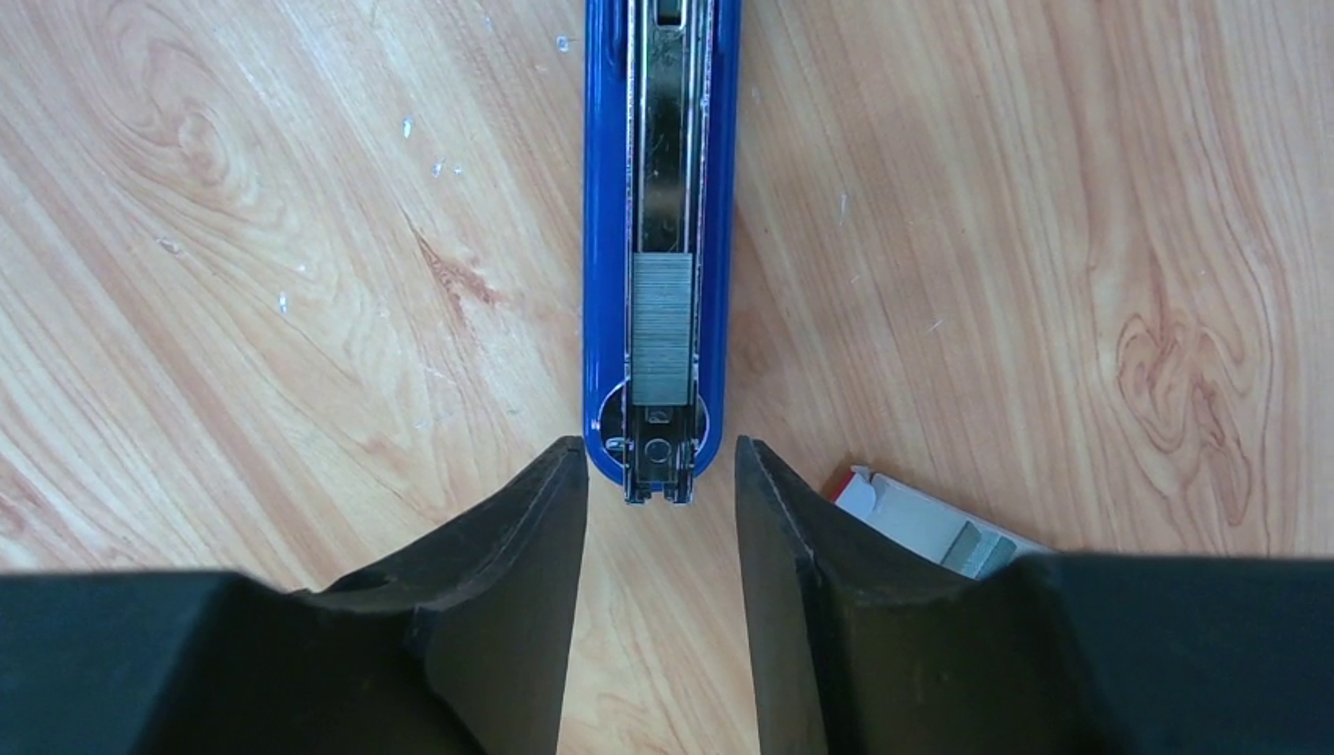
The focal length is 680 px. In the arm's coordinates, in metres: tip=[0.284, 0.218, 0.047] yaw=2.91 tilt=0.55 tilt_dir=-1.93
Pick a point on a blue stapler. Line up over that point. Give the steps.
Blue stapler: at (664, 43)
Spot straight below the gripper: (632, 448)
Offset right in the image ≈ 0.008 m
Offset up in the image ≈ 0.083 m
Image right, in the arm's axes = (cos(yaw), sin(yaw)) = (cos(2.91), sin(2.91)) = (-0.973, 0.230)
Image up, in the arm's axes = (-sin(yaw), cos(yaw)) = (-0.230, -0.973)
Move = offset right · image right + offset up · image up = 0.008 · (-0.973, 0.230) + 0.083 · (-0.230, -0.973) = (-0.027, -0.079) m
New position = tip + move = (0.284, 0.218) + (-0.027, -0.079) = (0.257, 0.139) m
Length of the move = √((-0.027)² + (-0.079)²) = 0.083 m
Lined up before moving (within 0.02 m)? 0.083 ≥ 0.02, so no
